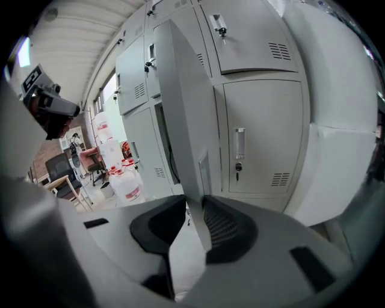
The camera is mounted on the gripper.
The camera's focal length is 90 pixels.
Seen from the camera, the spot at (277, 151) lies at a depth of 0.245m.
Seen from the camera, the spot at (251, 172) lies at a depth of 0.301m.
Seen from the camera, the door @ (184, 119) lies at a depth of 0.081m.
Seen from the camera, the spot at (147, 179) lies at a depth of 0.587m.
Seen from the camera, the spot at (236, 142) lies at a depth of 0.292m.
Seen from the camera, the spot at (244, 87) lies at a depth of 0.221m.
